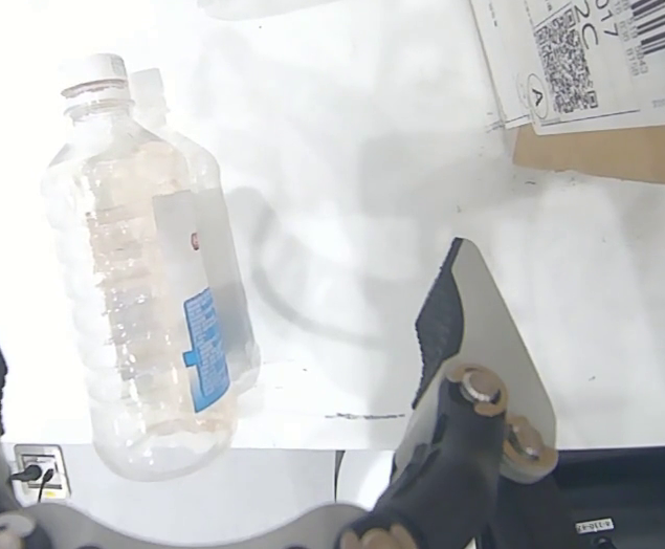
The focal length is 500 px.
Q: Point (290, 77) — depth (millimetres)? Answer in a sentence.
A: Point (290, 77) has a depth from the camera of 206mm.
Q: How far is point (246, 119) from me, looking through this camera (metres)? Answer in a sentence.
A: The z-distance from the camera to point (246, 119) is 0.211m.
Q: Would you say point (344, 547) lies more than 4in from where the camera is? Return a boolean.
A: false
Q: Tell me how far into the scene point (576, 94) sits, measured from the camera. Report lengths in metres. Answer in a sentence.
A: Point (576, 94) appears at a camera distance of 0.134m.
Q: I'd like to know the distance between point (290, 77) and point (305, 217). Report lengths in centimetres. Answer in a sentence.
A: A straight line from point (290, 77) to point (305, 217) would be 6.0cm long.
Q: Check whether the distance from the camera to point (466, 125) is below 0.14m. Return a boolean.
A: false
